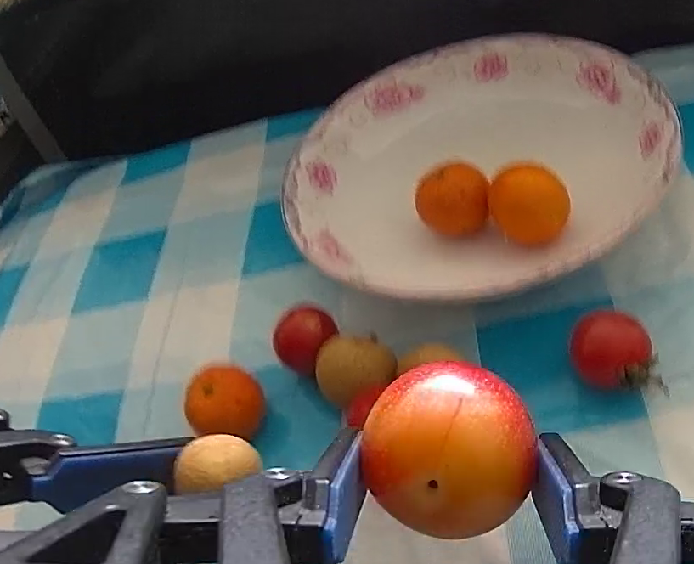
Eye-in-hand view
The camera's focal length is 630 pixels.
Depth to point column 421, row 538, please. (in centimeters) A rough figure will do. Write numbers in words. Twenty centimetres.
Estimate how far from the lens point column 402, row 31 is. (in centimeters) A rough figure will do. Write numbers in words. Thirty-five centimetres.
At what distance from the camera does point column 684, row 256 appear (centimeters)? A rough figure will do. Write numbers in words. Twenty-three centimetres.
Say the depth of point column 169, row 151. (in centimeters) A rough figure will do. Write numbers in words. Forty-two centimetres.
I'd like the distance from the camera to point column 104, row 88. (in centimeters) A rough figure will do. Write numbers in words. Forty-five centimetres.
How far is point column 684, row 256 to point column 360, row 217 (centimeters)? A rough figure will do. Write numbers in words. Fifteen centimetres.
How far from point column 164, row 433 is point column 421, row 538 (centimeters)? A rough figure will do. Write numbers in words. Twelve centimetres.
